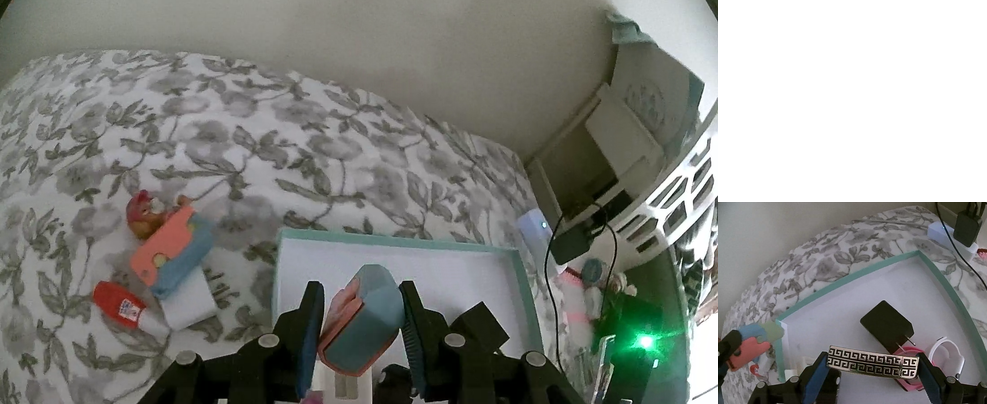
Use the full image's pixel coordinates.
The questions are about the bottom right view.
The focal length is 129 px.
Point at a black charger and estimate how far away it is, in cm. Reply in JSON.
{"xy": [886, 324], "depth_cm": 14.0}
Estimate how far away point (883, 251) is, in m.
0.232
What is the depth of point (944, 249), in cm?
20.7
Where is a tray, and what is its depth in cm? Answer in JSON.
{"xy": [860, 271], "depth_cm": 19.0}
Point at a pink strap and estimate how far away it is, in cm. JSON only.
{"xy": [910, 382], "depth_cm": 13.4}
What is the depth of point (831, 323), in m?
0.198
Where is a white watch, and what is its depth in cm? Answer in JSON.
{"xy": [950, 357], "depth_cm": 13.7}
